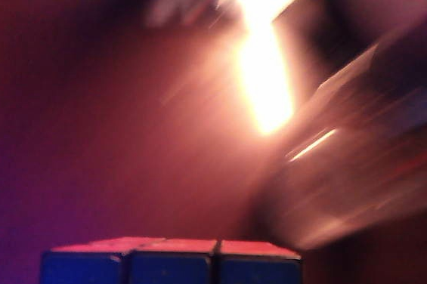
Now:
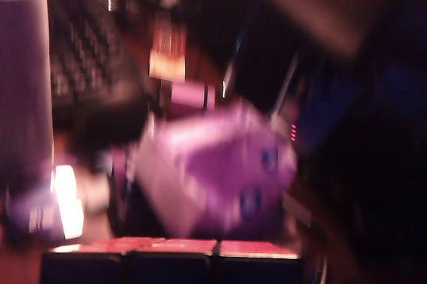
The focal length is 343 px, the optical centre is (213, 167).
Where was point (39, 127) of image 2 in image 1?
out of view
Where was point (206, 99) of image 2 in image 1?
out of view
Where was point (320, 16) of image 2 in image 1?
out of view
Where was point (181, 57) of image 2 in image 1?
out of view
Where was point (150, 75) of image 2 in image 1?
out of view
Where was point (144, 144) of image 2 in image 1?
out of view
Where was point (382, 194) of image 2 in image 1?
out of view
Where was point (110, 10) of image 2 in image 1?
out of view
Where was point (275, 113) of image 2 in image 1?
out of view
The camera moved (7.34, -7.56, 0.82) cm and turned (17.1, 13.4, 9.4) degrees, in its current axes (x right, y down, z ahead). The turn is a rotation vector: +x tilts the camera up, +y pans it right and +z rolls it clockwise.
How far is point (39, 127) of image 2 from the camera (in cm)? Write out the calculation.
Same point in image 1: out of view, so can't triangulate
Depth by eye ≈ 30.0 cm
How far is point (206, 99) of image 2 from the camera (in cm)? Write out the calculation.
Same point in image 1: out of view, so can't triangulate
Depth by eye ≈ 43.5 cm
